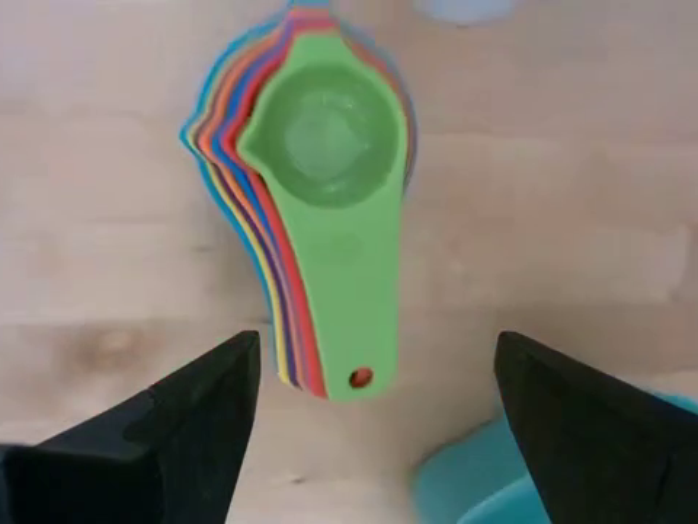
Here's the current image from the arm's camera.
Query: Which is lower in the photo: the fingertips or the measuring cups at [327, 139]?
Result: the fingertips
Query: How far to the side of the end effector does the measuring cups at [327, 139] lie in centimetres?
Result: 1.2 left
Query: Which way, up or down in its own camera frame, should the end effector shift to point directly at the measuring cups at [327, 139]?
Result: up
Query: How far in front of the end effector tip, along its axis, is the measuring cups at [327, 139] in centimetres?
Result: 7.3
